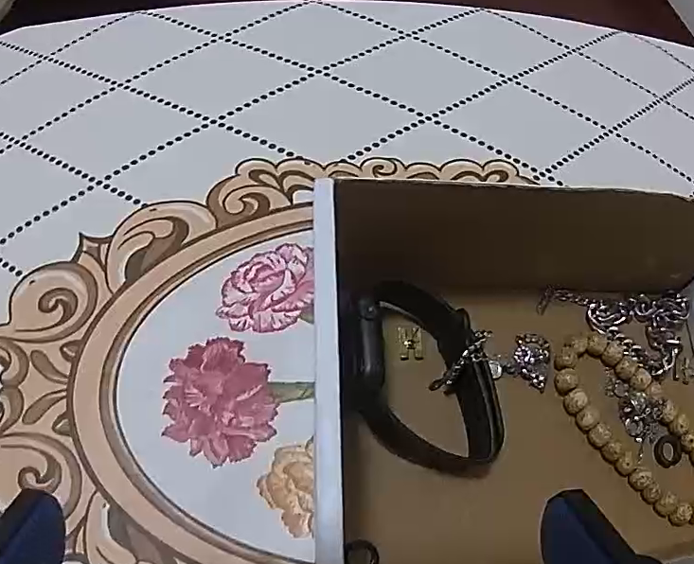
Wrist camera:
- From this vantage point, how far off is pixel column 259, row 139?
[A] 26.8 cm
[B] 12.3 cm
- A
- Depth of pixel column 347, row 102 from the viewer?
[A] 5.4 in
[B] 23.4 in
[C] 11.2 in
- C
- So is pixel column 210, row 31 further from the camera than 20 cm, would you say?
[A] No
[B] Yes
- B
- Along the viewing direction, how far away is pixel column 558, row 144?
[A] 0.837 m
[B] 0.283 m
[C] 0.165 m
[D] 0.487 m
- B
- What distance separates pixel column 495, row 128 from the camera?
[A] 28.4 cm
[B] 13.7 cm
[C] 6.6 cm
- A
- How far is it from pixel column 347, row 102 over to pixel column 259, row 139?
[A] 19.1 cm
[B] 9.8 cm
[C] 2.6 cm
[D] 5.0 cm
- D
